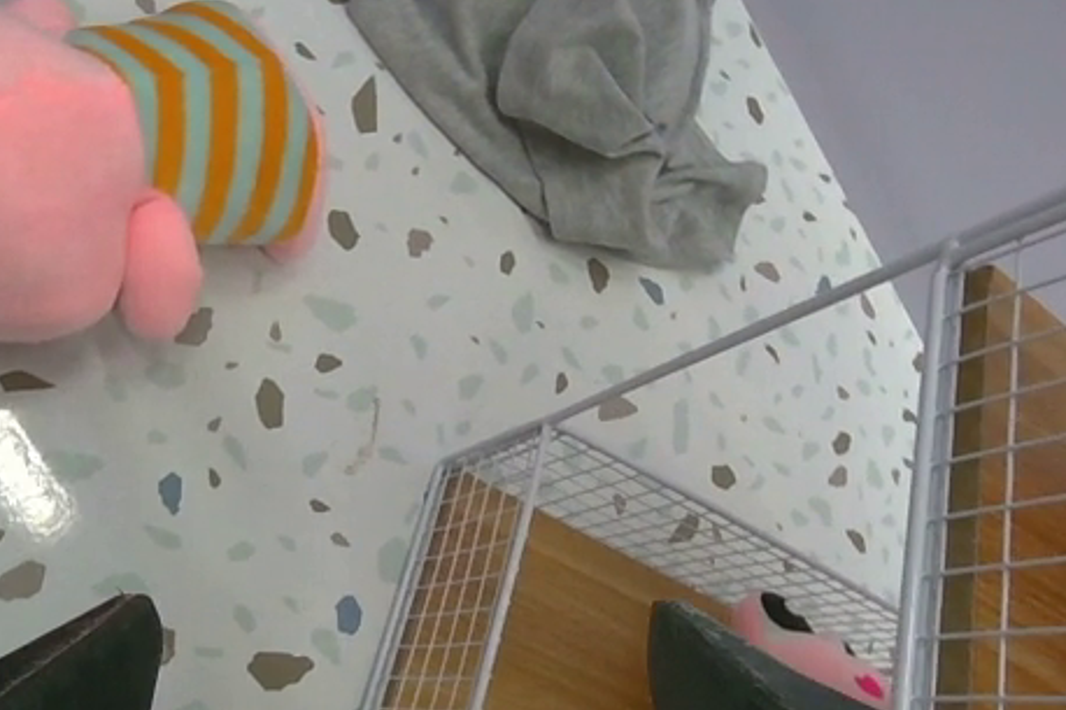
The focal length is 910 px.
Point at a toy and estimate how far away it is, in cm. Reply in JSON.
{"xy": [10, 173], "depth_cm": 25.6}
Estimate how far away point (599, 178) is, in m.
0.46
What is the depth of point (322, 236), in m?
0.40
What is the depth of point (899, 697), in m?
0.17
